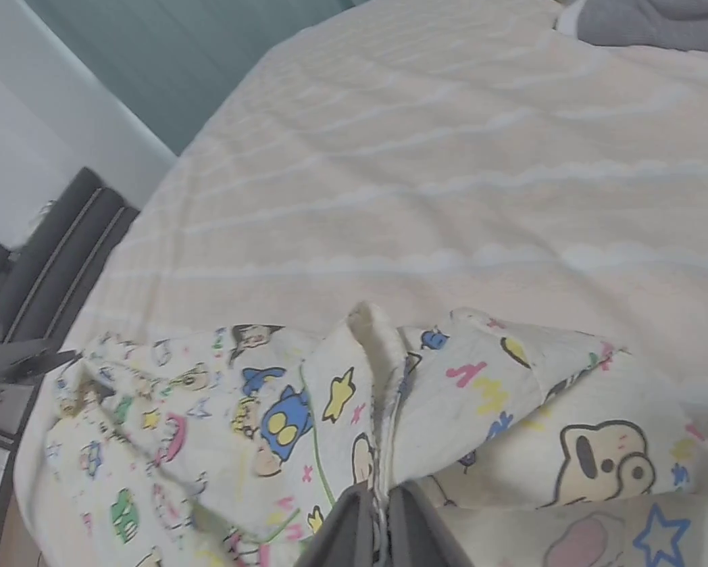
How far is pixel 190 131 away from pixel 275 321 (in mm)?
2271

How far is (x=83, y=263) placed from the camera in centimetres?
165.8

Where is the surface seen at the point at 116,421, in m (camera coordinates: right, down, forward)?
(-0.244, 0.137, 0.302)

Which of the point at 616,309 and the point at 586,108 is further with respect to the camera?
the point at 586,108

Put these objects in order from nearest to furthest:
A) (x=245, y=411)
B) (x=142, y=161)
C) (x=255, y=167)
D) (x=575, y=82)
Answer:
(x=245, y=411) → (x=575, y=82) → (x=255, y=167) → (x=142, y=161)

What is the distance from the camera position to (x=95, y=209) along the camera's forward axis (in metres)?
1.73

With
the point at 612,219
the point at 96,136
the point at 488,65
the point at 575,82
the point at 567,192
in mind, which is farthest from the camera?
the point at 96,136

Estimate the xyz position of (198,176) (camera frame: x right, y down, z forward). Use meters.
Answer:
(-0.289, -0.201, 0.612)

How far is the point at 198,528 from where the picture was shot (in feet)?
0.56

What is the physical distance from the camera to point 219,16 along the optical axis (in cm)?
133.1

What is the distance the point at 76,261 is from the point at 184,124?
1.05m

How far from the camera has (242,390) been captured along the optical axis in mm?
240

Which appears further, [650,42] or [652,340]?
[650,42]

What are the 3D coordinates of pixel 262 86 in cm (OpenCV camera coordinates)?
(-23.1, -49.0, 79.9)

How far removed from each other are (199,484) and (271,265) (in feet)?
0.64

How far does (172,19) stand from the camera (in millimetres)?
1365

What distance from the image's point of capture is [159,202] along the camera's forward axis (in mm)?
679

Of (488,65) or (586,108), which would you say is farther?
(488,65)

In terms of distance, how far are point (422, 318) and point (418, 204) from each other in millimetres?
103

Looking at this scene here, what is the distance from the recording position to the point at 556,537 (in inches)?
4.48

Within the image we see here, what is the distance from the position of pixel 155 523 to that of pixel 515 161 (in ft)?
1.26

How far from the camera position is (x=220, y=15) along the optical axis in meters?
1.32

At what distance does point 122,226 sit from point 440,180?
2.16 m
